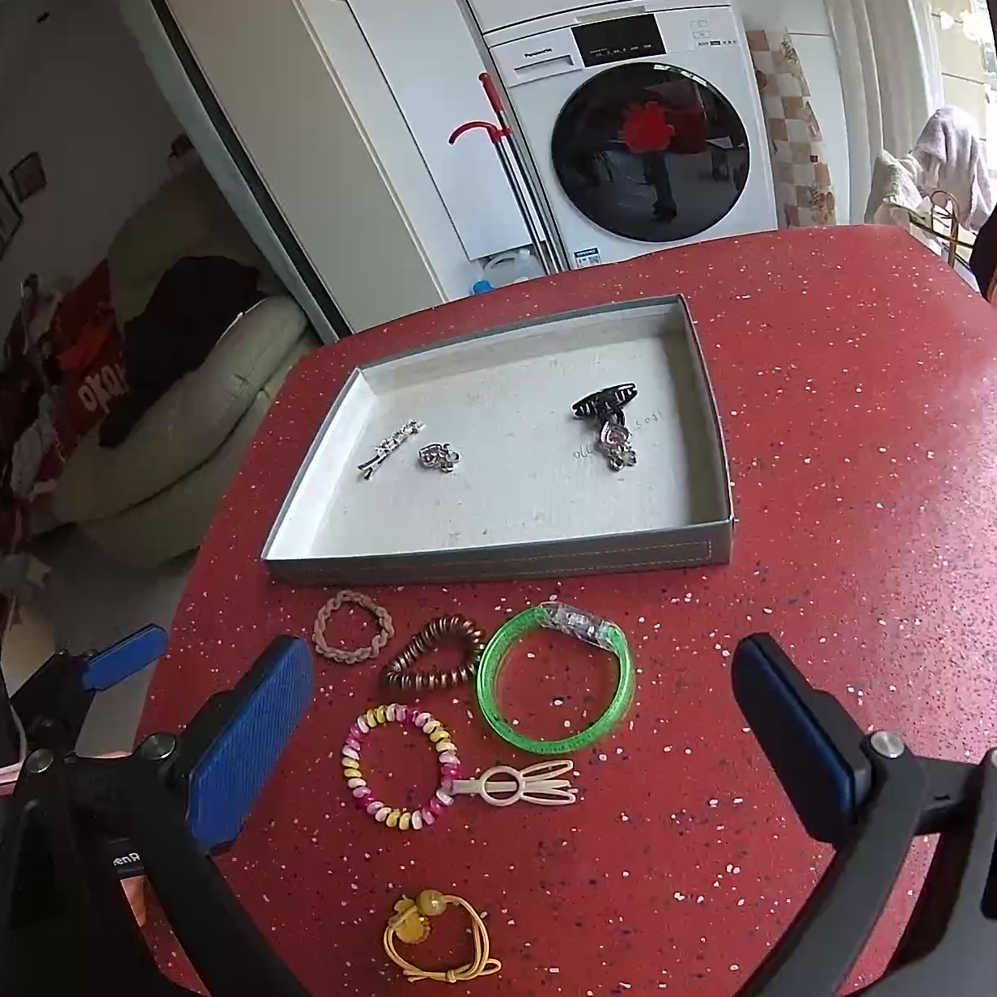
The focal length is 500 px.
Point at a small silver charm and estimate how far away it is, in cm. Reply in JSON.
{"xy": [439, 456], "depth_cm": 34.4}
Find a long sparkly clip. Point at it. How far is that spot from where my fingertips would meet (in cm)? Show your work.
Where the fingertips would meet: at (524, 635), depth: about 12.9 cm
Long sparkly clip: at (390, 449), depth: about 38.0 cm
Ahead = object depth - fingertip depth = 38.0 - 12.9 = 25.1 cm
Right of the fingertips: about -10.3 cm
Down from the fingertips: about -7.4 cm
Distance = sqrt(ahead^2 + right^2 + down^2) = sqrt(25.1^2 + (-10.3)^2 + (-7.4)^2) = 28.1 cm
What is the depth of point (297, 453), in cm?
44.8
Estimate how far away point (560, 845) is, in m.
0.177
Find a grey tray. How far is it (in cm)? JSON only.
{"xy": [501, 556], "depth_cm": 25.1}
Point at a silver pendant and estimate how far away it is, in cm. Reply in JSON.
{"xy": [618, 445], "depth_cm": 29.6}
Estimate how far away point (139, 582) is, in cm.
137.1
